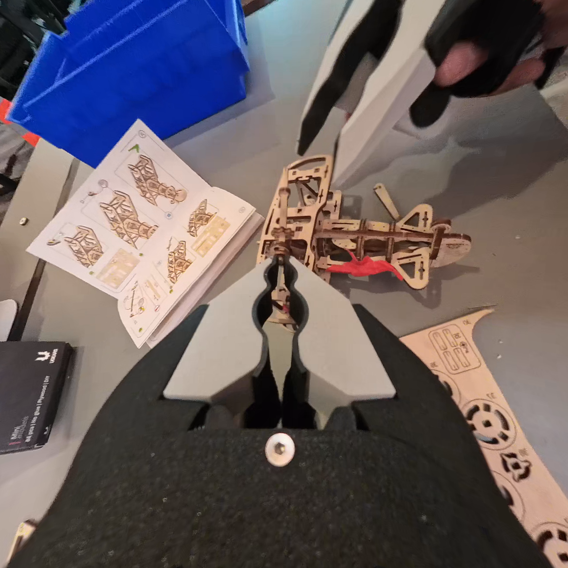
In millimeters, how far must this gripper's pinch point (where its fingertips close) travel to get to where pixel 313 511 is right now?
124

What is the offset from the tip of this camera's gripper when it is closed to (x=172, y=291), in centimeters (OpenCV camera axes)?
(-10.3, 2.2, 6.7)

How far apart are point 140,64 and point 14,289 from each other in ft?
1.17

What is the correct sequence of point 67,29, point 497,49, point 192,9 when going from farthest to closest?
1. point 67,29
2. point 192,9
3. point 497,49

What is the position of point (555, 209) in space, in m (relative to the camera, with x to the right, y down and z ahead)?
(0.178, -0.049, 0.156)

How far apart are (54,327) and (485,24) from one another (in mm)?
445

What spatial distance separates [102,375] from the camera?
0.24 m

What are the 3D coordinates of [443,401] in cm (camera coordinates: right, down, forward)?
(4.2, 3.1, 6.3)

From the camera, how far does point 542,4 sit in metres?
0.12

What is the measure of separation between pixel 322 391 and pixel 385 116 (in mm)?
129

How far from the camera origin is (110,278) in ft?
0.85

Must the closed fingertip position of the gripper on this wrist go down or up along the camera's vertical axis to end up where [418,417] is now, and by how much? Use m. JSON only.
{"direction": "down", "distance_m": 0.048}

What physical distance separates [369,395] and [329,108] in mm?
183

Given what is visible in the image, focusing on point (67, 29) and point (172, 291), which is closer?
point (172, 291)

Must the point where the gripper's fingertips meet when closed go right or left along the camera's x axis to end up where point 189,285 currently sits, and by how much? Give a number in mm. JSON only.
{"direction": "left", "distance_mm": 85}

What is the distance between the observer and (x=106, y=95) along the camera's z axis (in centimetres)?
28.3

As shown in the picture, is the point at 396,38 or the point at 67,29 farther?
the point at 67,29

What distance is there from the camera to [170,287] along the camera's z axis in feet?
0.73

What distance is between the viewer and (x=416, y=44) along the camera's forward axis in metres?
0.10

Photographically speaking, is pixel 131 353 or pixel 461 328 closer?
pixel 461 328

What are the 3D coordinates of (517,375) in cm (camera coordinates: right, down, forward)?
(13.3, 5.2, 13.6)

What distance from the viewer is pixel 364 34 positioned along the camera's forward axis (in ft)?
0.46

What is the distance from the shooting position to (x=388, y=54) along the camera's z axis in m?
0.11

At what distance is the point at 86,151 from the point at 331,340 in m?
0.45

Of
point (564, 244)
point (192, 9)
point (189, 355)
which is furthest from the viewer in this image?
point (192, 9)

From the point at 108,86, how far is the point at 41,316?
293 mm

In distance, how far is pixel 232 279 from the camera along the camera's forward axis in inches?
8.85
